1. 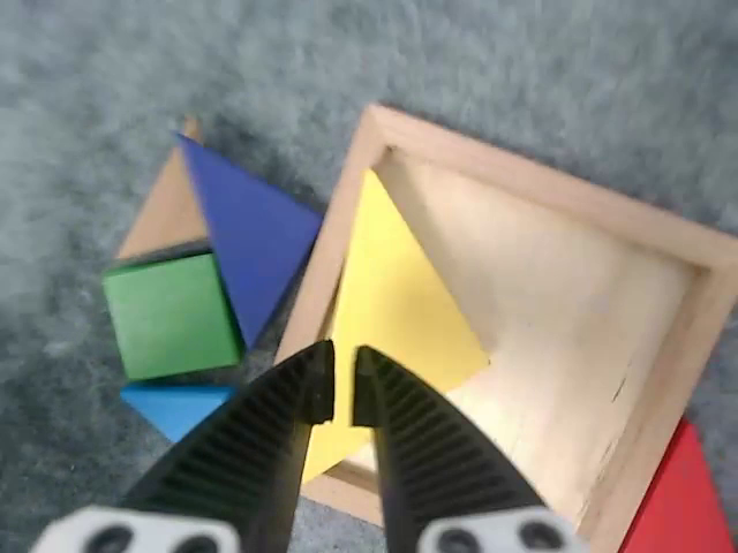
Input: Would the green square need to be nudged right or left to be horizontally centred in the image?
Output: Right.
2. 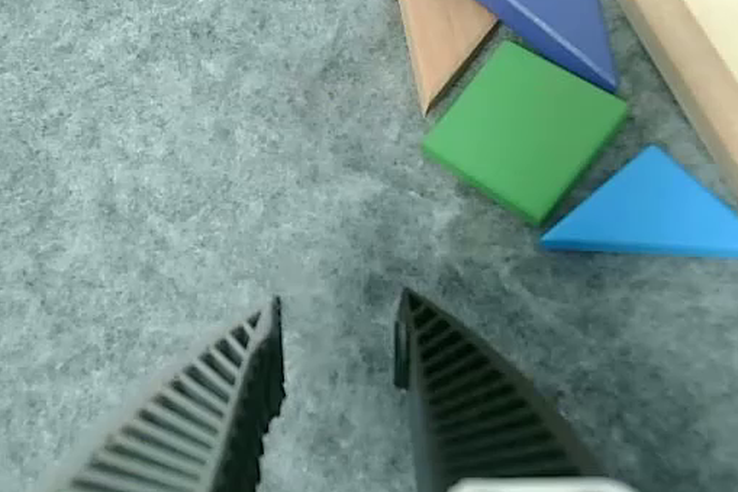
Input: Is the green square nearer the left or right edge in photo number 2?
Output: Right.
